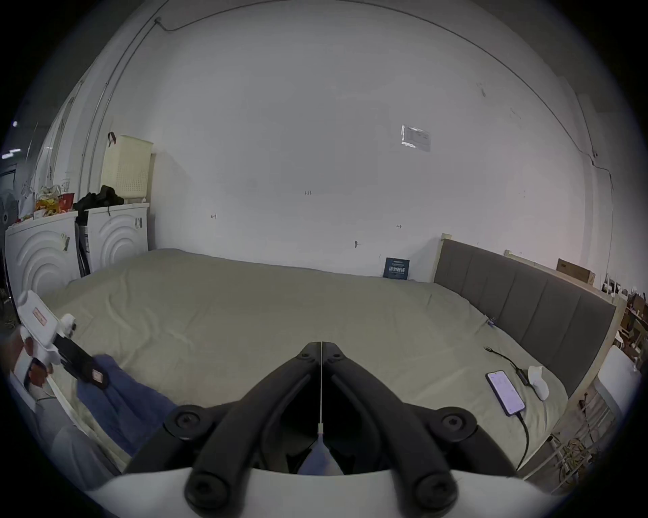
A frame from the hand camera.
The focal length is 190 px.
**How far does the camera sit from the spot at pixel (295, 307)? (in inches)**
Somewhere near 26.3 inches.

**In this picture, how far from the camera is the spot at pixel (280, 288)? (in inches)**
About 32.2 inches from the camera.

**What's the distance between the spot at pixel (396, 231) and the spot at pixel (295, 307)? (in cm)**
Best guess: 84.5 centimeters.

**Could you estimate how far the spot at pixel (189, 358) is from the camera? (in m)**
Roughly 0.336 meters from the viewpoint.

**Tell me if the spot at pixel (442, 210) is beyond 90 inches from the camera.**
nope

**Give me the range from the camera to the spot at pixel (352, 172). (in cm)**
It's 109.9 centimeters away.

